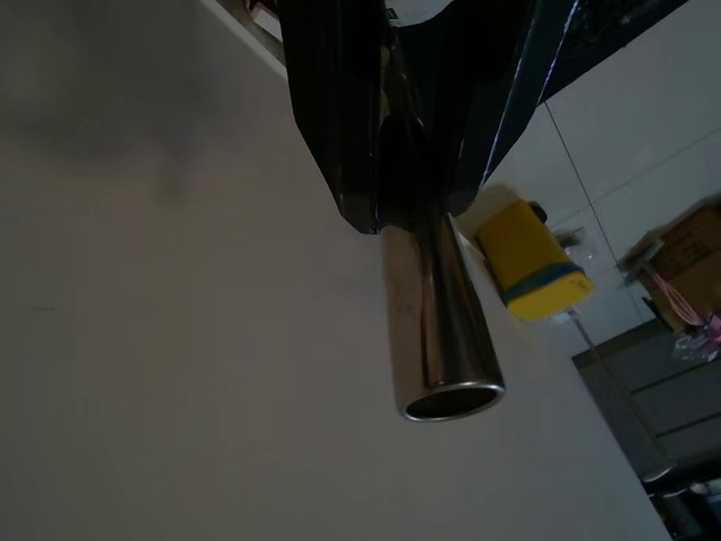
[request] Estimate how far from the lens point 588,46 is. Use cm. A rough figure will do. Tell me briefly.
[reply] 80cm or so.
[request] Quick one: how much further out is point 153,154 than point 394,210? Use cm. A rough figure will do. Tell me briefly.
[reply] That's about 28cm.
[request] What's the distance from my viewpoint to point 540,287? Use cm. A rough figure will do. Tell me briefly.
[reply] Depth: 116cm.
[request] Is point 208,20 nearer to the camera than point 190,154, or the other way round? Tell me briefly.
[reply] Looks like point 190,154.
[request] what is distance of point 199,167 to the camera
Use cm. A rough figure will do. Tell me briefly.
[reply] Somewhere near 41cm.
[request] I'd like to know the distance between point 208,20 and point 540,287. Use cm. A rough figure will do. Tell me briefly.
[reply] It comes to 95cm.
